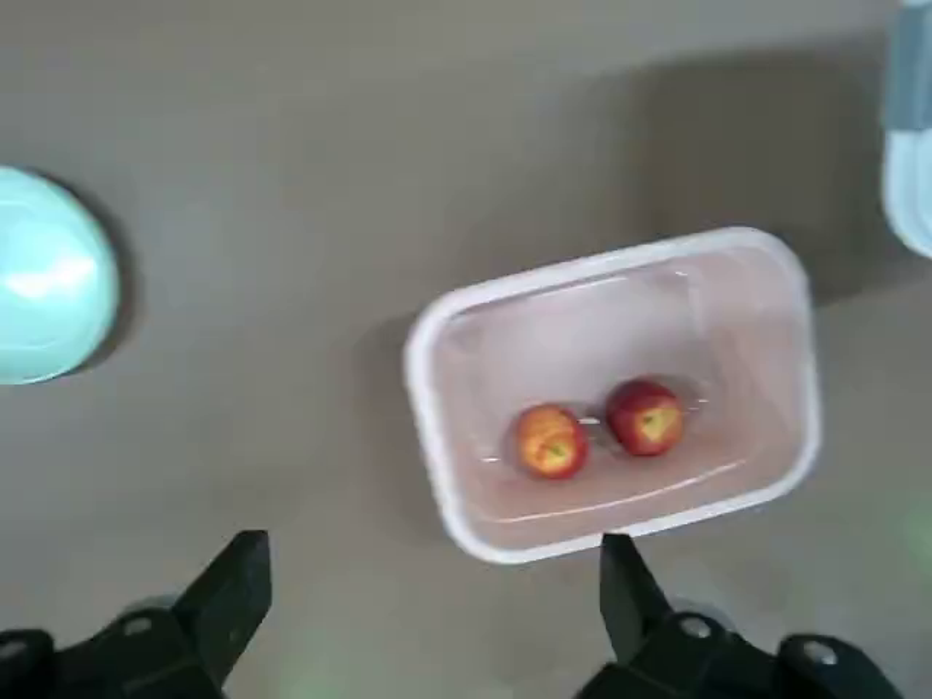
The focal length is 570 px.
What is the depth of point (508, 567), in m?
0.633
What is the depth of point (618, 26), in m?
0.539
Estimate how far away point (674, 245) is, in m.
0.428
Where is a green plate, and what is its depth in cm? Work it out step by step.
Position in the image: (60, 287)
Edges: (59, 188), (59, 374)
Span in the image = 374 - 188 = 186 px
True span ≈ 17.3 cm
Distance from the camera = focal length × true span / span in the image = 570 × 17.3 / 186 = 53.0 cm
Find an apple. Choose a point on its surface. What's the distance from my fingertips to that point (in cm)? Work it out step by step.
Where the fingertips would meet: at (438, 540), depth ≈ 15.6 cm
Apple: at (645, 414), depth ≈ 53.4 cm
Forward = object depth - fingertip depth = 53.4 - 15.6 = 37.8 cm
Right of the fingertips ≈ 17.6 cm
Down from the fingertips ≈ 0.3 cm
Straight-line distance = √(forward² + right² + down²) = √(37.8² + 17.6² + 0.3²) = 41.7 cm
